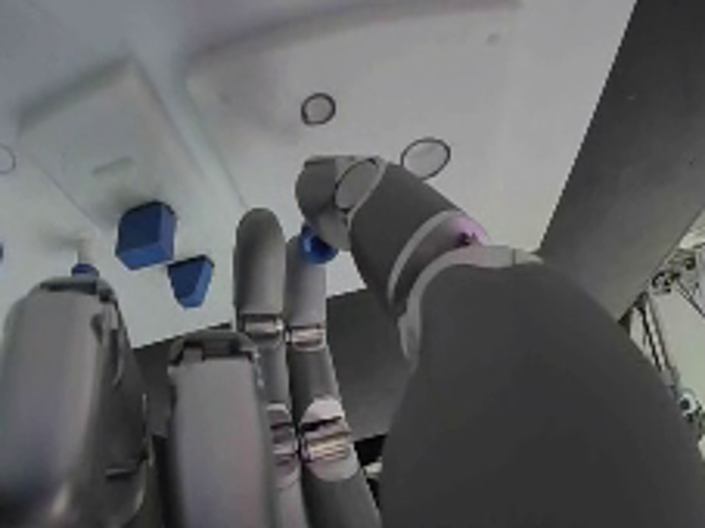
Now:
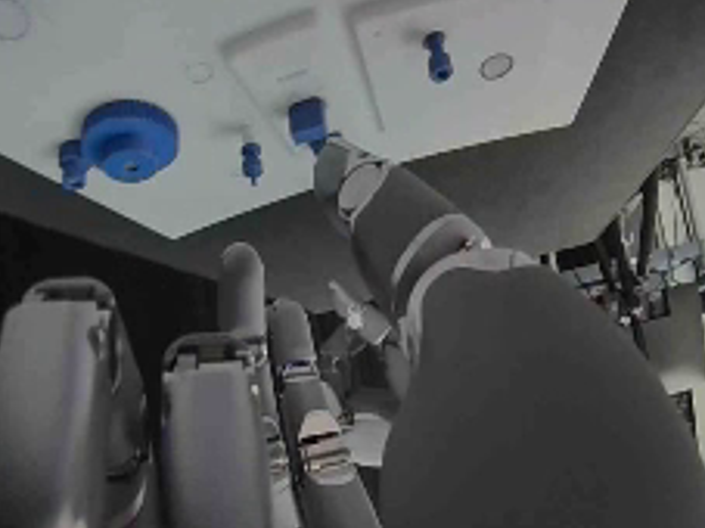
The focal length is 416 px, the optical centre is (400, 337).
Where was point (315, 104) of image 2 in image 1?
[155, 210]
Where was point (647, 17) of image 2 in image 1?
[638, 87]
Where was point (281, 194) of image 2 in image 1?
[159, 334]
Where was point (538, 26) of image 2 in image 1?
[483, 91]
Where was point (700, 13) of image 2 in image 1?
[704, 84]
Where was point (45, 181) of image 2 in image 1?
out of view
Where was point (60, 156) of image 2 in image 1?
out of view
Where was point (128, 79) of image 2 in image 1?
out of view
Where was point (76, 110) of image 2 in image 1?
out of view
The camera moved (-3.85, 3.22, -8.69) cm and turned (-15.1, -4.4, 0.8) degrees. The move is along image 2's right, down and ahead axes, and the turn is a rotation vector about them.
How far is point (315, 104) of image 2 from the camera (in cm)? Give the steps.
Match in image 1: (155, 210)
Lens distortion: too large to triangulate
Depth by eye ≈ 22.6 cm
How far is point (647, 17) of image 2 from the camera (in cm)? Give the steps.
Match in image 1: (638, 87)
Lens distortion: too large to triangulate
Depth by eye ≈ 21.2 cm
